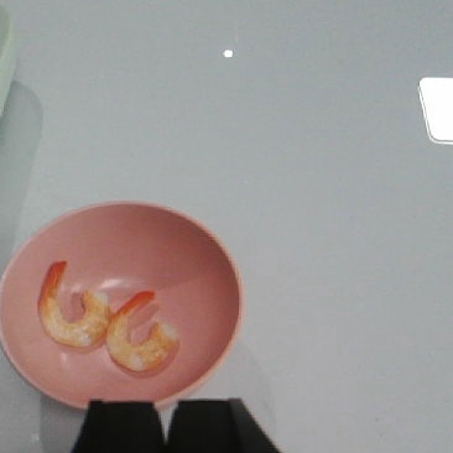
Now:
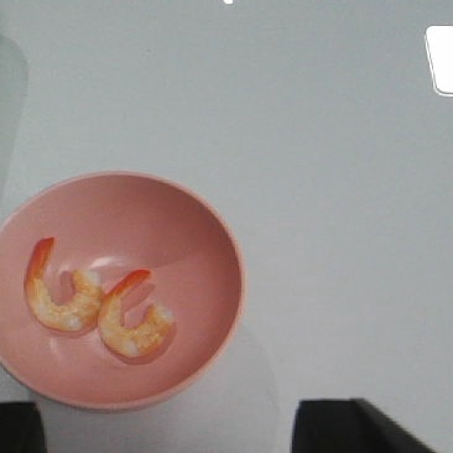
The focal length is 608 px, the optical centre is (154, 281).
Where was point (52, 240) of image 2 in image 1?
[64, 263]
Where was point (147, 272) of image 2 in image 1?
[153, 293]
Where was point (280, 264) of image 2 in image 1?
[275, 288]
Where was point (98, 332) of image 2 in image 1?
[106, 348]
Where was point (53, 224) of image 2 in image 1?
[66, 249]
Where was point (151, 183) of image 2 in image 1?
[156, 211]
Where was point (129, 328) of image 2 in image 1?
[135, 344]
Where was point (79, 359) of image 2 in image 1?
[88, 373]
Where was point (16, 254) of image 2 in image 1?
[32, 275]
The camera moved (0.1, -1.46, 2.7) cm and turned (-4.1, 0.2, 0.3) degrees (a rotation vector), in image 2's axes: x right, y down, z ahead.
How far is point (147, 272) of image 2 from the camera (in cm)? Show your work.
Match in image 1: (153, 293)
Lens distortion: small
With the camera's turn undone = (153, 293) rotated by (4.1, -0.2, -0.3) degrees = (151, 249)
Parallax in y = 249 - 272 = -23 px
Pixels from centre = 249 - 281 = -32 px
Depth = (focal length * move down - pixels from centre * move ahead) / parallax = (608 * (-1.46) - (-32) * 2.7) / (-23) = (-887.68 - (-86.4)) / (-23) = -801.28 / (-23) = 34.8 cm
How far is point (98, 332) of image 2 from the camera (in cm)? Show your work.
Match in image 1: (106, 348)
Lens distortion: small
With the camera's turn undone = (106, 348) rotated by (4.1, -0.2, -0.3) degrees = (104, 305)
Parallax in y = 305 - 332 = -27 px
Pixels from centre = 305 - 281 = 24 px
Depth = (focal length * move down - pixels from centre * move ahead) / parallax = (608 * (-1.46) - 24 * 2.7) / (-27) = (-887.68 - 64.8) / (-27) = -952.48 / (-27) = 35.3 cm
